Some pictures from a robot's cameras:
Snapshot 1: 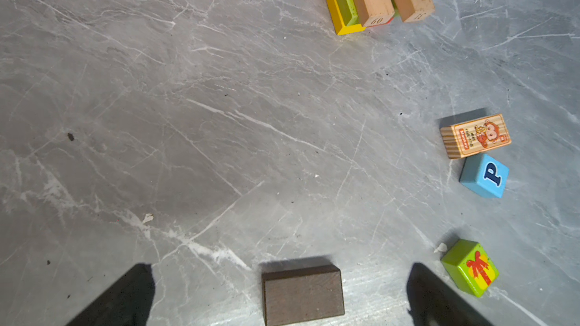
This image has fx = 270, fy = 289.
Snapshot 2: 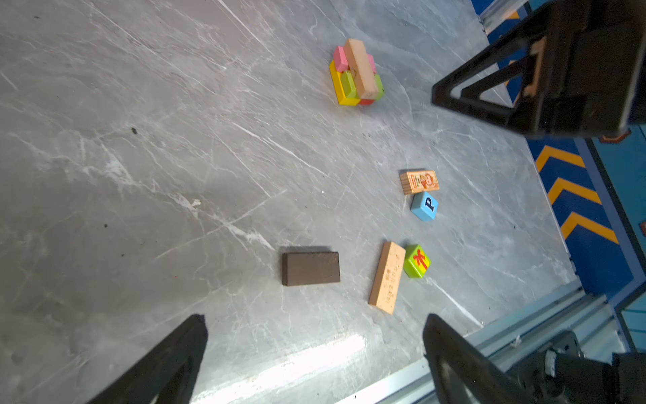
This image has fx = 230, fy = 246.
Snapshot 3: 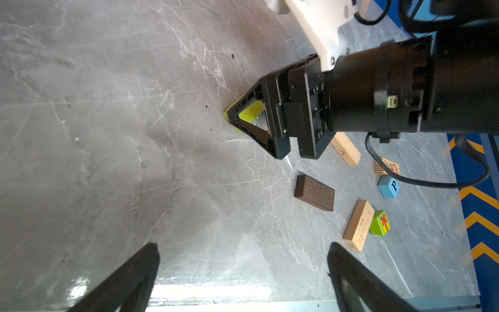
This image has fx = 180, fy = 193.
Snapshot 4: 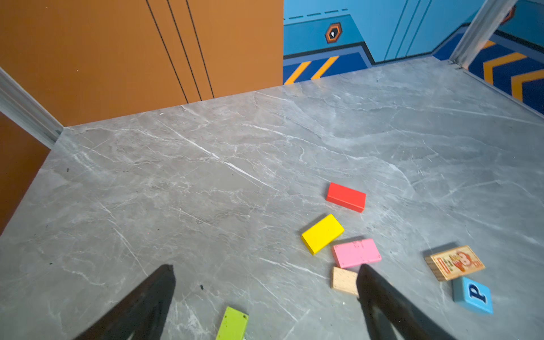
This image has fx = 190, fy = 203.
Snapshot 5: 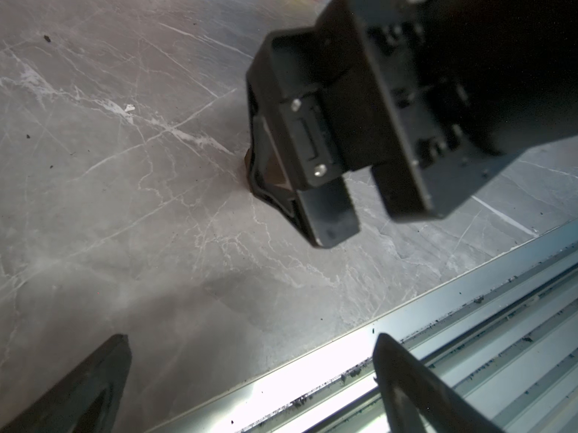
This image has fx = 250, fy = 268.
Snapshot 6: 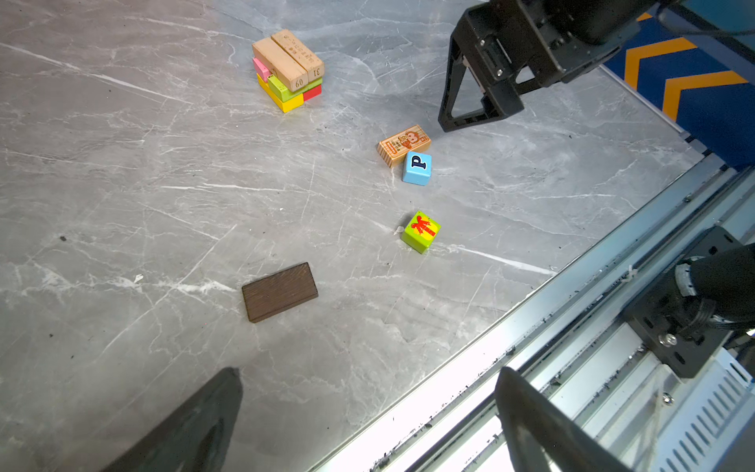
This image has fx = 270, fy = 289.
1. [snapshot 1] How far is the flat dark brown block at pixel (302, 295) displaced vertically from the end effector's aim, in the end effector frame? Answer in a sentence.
The tool-frame vertical offset from the gripper line to the flat dark brown block at pixel (302, 295) comes out to 4.1 inches down.
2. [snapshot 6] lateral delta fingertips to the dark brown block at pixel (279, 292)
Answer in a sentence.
Taken left-right from the claw, the dark brown block at pixel (279, 292) is located 3.0 inches to the left.
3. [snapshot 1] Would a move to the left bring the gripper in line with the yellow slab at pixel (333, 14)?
No
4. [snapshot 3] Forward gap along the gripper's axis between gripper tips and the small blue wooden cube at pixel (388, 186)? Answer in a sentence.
The approach-axis offset between the TCP and the small blue wooden cube at pixel (388, 186) is 7.6 inches.
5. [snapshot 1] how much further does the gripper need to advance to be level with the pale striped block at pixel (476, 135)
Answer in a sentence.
Ignoring sideways offset, the pale striped block at pixel (476, 135) is ahead of the fingertips along the gripper's axis by 6.1 inches.
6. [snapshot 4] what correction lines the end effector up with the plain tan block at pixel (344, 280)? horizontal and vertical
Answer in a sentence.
Depth aside, aligning with the plain tan block at pixel (344, 280) needs a move of 4.3 inches to the right and 6.1 inches down.
